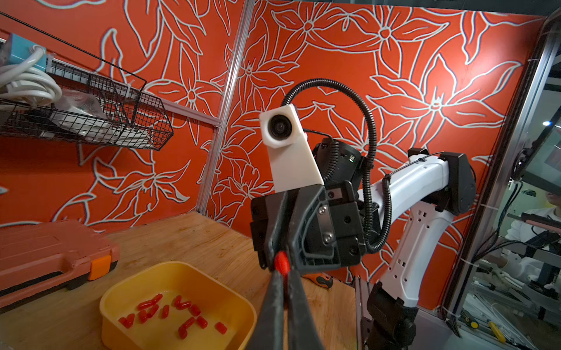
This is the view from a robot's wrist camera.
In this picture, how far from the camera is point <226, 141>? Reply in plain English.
Close to 93.2 centimetres.

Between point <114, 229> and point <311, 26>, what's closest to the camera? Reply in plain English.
Should be point <114, 229>.

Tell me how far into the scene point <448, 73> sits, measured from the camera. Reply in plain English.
It's 66.0 centimetres away.

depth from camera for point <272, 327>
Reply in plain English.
It's 6.3 centimetres away.

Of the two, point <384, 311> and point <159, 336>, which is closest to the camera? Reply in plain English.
Point <159, 336> is the nearer one.

